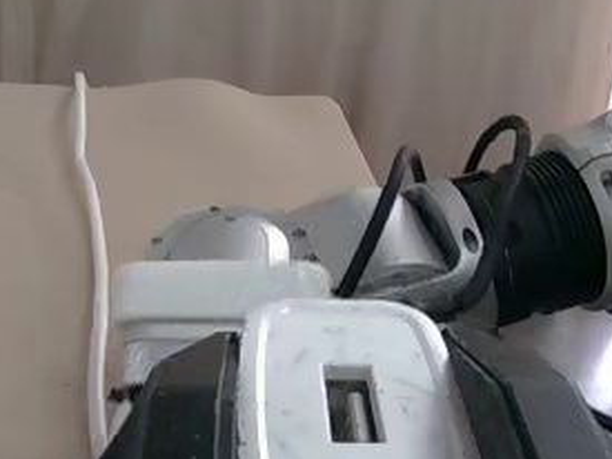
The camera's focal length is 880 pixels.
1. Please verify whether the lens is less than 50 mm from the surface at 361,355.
nope
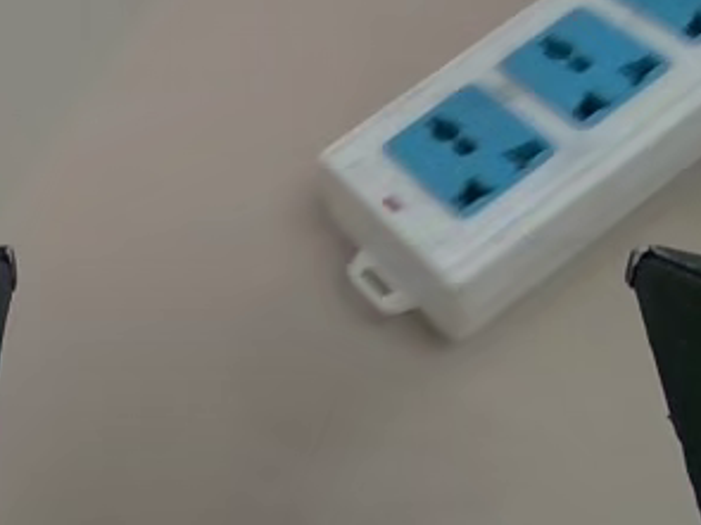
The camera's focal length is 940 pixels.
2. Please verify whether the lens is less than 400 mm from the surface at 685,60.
yep
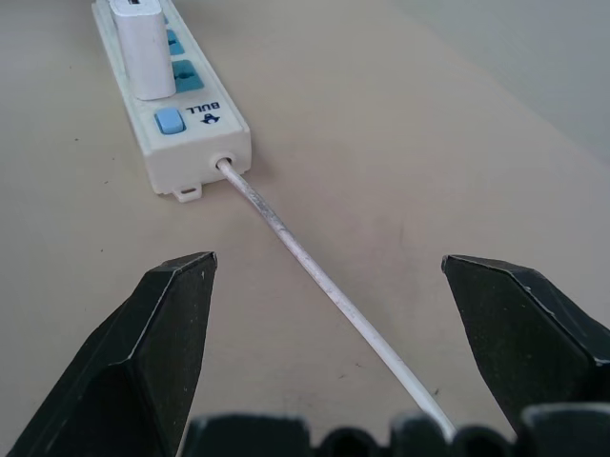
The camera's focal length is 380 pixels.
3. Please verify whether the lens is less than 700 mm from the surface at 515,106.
yep
